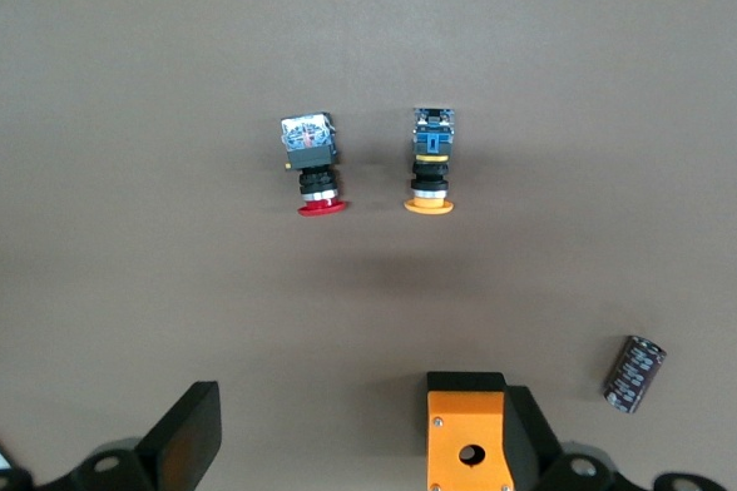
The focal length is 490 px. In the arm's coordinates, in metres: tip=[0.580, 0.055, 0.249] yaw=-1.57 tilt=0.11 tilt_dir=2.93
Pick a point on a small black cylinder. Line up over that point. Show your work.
Small black cylinder: at (634, 375)
Where the gripper would land: (389, 225)
Error right in the image ≈ 0.212 m
Error up in the image ≈ -0.129 m
Image right, in the arm's axes = (cos(yaw), sin(yaw)) = (cos(-1.57), sin(-1.57)) = (0.001, -1.000)
Image up, in the arm's axes = (-sin(yaw), cos(yaw)) = (1.000, 0.001)
Move = error right · image right + error up · image up = 0.212 · (0.001, -1.000) + (-0.129) · (1.000, 0.001) = (-0.129, -0.212) m
Target = tip + move = (0.580, 0.055) + (-0.129, -0.212) = (0.451, -0.157) m
Length of the move = √((-0.129)² + (-0.212)²) = 0.248 m
Lined up to begin with (within 0.02 m)? 0.248 ≥ 0.02, so no
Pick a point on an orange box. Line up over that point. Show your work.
Orange box: at (468, 449)
Where the gripper would land: (389, 225)
Error right in the image ≈ 0.065 m
Error up in the image ≈ -0.179 m
Image right, in the arm's axes = (cos(yaw), sin(yaw)) = (cos(-1.57), sin(-1.57)) = (0.001, -1.000)
Image up, in the arm's axes = (-sin(yaw), cos(yaw)) = (1.000, 0.001)
Move = error right · image right + error up · image up = 0.065 · (0.001, -1.000) + (-0.179) · (1.000, 0.001) = (-0.179, -0.065) m
Target = tip + move = (0.580, 0.055) + (-0.179, -0.065) = (0.401, -0.010) m
Length of the move = √((-0.179)² + (-0.065)²) = 0.190 m
Lined up to begin with (within 0.02 m)? 0.190 ≥ 0.02, so no
